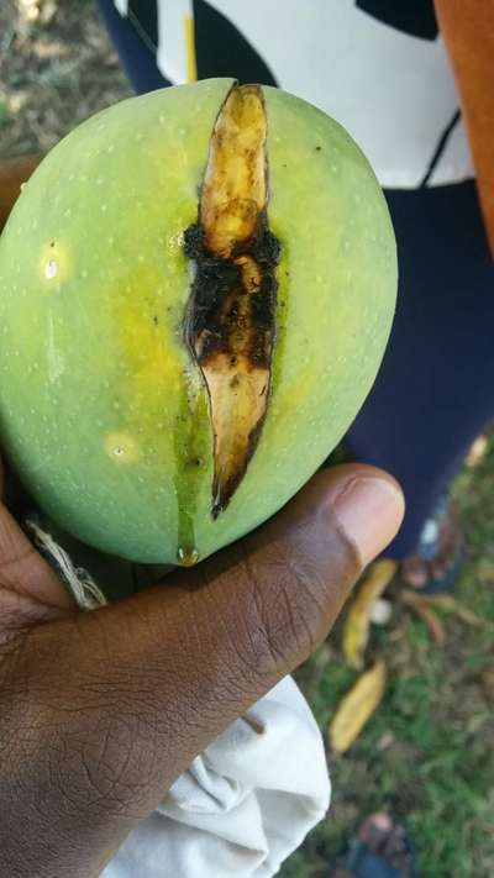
1. Guess how far the dry leaf on ground at pixel x=364, y=610 is from the lens. I need it in millimeters.
about 1038 mm
2. Guess how far the spot at pixel x=489, y=560 is from the lens. I need it in millimeters.
about 1073 mm
3. Guess how far the spot at pixel x=406, y=398 is from the lens. I need it in millimeters.
about 822 mm
4. Guess how far the spot at pixel x=393, y=650 is from the lens. I need it in millimeters.
about 1037 mm
5. Guess how far the spot at pixel x=262, y=232 is from the lens. I need it in millimeters.
about 538 mm
6. If you stretched a string from the spot at pixel x=489, y=560 straight to the dry leaf on ground at pixel x=364, y=610, how long would it be, in millimeters?
about 109 mm
7. Any idea how far the spot at pixel x=393, y=650 is from the spot at pixel x=406, y=398, in millimeters?
about 280 mm
